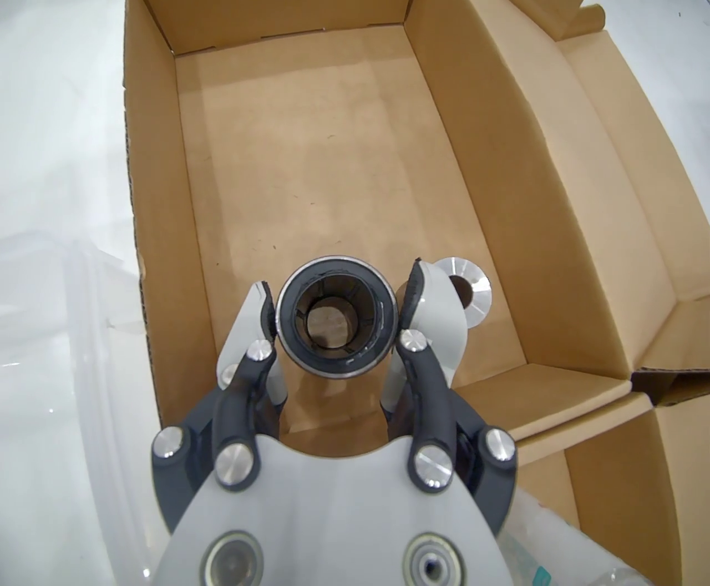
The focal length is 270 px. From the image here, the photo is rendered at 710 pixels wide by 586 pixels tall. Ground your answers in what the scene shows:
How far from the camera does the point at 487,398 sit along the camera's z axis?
0.146m

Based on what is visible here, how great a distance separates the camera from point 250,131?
0.657 feet

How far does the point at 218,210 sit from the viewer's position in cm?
18.8

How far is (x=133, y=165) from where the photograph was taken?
126 millimetres

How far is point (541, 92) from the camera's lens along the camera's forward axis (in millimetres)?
155

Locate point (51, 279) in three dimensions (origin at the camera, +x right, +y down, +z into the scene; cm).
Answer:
(-20.1, -0.3, 17.6)

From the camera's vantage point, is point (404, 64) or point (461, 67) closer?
point (461, 67)

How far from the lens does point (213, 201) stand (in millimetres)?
189

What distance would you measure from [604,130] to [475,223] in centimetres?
20.0

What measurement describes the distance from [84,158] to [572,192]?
0.332 meters

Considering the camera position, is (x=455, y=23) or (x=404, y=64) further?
(x=404, y=64)

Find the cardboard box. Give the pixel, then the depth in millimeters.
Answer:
(309, 167), 197 millimeters

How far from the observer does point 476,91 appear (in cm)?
17.1

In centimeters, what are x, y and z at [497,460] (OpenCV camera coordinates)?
(3.9, 4.4, 6.2)

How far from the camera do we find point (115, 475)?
156mm

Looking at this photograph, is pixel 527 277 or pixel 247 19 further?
pixel 247 19

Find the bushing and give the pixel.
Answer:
[336,323]

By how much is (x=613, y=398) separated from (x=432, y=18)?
0.276 m

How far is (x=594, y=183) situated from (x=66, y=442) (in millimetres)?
375
